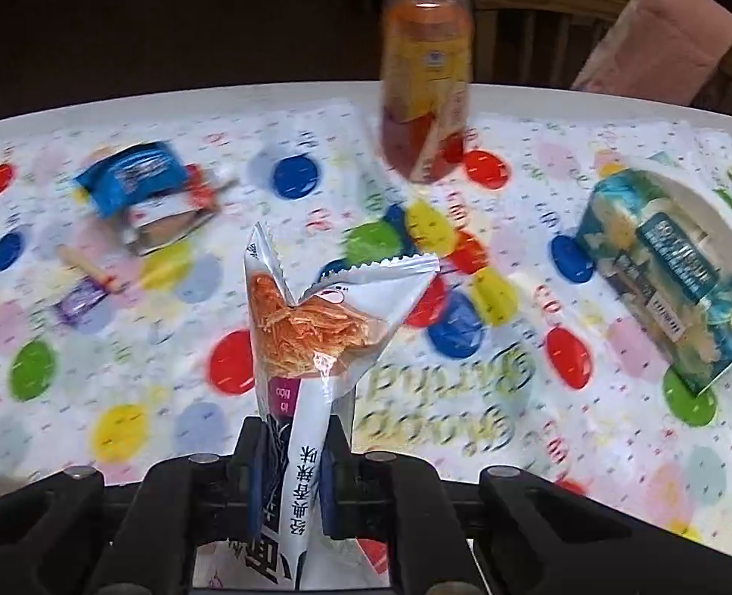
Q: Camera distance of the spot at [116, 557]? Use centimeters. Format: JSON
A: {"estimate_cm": 6.0}
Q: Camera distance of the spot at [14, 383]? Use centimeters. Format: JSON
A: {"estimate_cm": 37.3}
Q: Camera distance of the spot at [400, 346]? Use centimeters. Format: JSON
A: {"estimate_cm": 38.9}
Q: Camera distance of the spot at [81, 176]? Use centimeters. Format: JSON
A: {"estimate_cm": 41.7}
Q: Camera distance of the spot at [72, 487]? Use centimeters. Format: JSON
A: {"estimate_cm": 7.8}
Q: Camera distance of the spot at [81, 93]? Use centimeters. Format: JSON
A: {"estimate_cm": 172.5}
